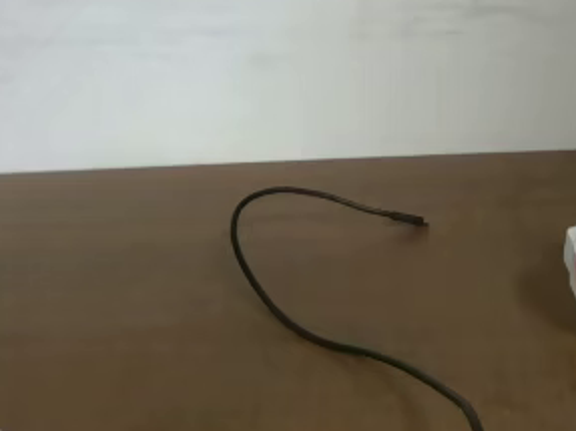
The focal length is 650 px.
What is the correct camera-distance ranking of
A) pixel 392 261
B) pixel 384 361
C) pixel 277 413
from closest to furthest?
1. pixel 277 413
2. pixel 384 361
3. pixel 392 261

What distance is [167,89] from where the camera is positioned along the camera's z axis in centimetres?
61.5

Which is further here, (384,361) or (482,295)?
(482,295)

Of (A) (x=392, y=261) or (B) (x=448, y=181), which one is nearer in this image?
(A) (x=392, y=261)

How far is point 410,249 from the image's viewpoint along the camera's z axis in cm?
47.1

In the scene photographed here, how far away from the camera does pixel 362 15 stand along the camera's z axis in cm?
56.5

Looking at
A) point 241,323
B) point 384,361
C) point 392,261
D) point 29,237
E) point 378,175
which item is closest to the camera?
point 384,361

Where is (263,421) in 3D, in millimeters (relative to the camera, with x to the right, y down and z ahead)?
(-12, 107, 335)

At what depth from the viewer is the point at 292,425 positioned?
330 mm

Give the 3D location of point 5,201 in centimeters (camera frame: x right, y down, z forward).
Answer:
(-25.5, -1.2, 61.4)

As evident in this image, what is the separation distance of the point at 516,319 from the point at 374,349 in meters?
0.091

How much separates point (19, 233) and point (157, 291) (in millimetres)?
168

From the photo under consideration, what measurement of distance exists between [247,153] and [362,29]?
0.529 feet

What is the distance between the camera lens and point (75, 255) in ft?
1.685

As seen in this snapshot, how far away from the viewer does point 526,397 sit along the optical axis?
328mm

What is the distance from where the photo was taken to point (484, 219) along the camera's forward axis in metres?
0.501

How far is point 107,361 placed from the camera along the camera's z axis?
15.49 inches

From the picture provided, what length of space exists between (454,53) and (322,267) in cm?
24.6

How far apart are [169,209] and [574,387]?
1.172ft

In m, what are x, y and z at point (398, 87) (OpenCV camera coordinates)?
(0.102, -0.117, 0.591)

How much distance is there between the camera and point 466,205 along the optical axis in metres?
0.524

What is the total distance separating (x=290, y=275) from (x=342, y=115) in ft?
0.691
